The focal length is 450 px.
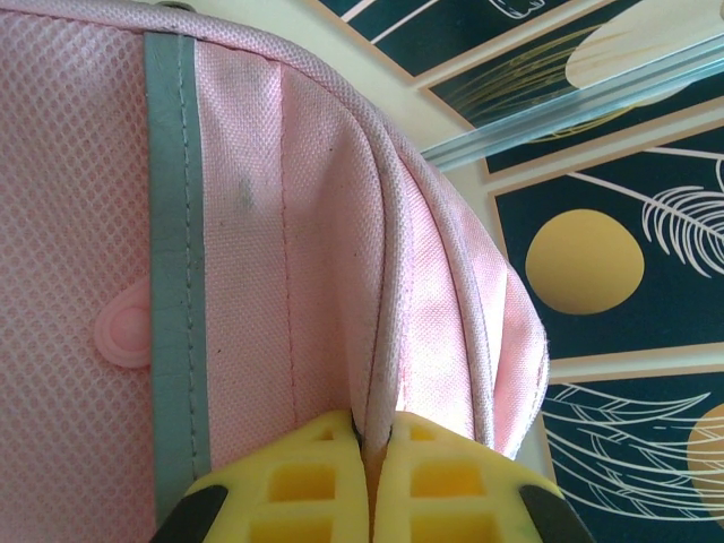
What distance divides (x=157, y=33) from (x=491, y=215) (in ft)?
2.617

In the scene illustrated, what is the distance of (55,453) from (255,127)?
7.4 centimetres

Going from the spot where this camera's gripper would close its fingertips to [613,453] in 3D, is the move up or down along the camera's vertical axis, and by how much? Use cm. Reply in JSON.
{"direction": "down", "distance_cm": 25.8}

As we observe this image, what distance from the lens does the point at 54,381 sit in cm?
8.4

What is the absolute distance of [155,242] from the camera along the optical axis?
87 mm

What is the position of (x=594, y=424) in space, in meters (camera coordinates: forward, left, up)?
(0.739, -0.391, -0.251)

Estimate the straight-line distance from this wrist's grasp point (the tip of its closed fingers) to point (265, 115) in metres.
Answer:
0.071

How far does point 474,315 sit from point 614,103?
2.532ft

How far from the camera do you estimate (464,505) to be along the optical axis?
60mm

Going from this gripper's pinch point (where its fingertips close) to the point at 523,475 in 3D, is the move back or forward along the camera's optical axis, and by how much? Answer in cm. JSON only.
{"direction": "back", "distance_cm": 2.7}

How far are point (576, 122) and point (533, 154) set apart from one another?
8.3 cm

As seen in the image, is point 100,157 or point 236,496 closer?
point 236,496

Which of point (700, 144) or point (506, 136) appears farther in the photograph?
point (506, 136)

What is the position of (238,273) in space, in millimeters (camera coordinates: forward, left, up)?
(92, 25, 0)

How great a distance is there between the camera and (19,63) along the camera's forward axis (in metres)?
0.085

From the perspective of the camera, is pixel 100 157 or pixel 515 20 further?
pixel 515 20

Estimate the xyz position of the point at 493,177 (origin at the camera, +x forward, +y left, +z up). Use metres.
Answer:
(0.829, -0.249, 0.180)

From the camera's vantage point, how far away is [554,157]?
77.2cm

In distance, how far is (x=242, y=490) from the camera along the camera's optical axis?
6.3 cm

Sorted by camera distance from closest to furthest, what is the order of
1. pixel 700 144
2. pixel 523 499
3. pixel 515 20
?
pixel 523 499 < pixel 515 20 < pixel 700 144

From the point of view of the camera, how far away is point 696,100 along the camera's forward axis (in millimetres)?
665

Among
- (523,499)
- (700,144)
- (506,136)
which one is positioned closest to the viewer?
(523,499)

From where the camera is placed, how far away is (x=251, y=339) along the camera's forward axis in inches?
3.62

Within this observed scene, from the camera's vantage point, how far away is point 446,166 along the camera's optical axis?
2.850 feet

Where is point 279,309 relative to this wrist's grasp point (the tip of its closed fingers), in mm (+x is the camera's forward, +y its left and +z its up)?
(1, 18, 27)

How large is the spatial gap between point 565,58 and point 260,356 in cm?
67.6
